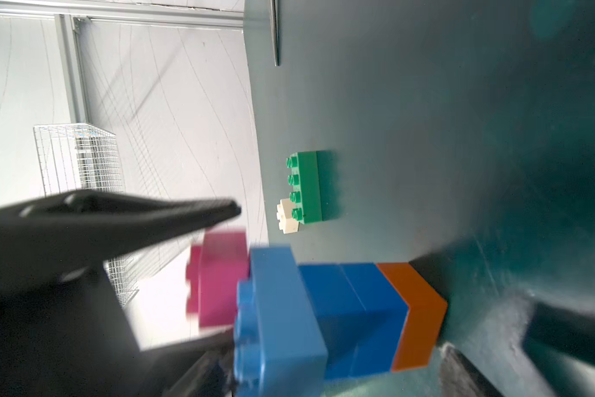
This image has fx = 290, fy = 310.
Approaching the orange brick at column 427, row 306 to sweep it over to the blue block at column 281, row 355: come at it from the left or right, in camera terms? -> right
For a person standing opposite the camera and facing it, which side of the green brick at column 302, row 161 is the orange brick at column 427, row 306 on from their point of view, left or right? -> left
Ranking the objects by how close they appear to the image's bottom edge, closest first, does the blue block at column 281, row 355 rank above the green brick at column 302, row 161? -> yes
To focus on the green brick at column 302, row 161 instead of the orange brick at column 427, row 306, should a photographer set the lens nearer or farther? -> farther
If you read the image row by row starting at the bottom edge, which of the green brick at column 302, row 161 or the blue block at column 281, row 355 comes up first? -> the blue block
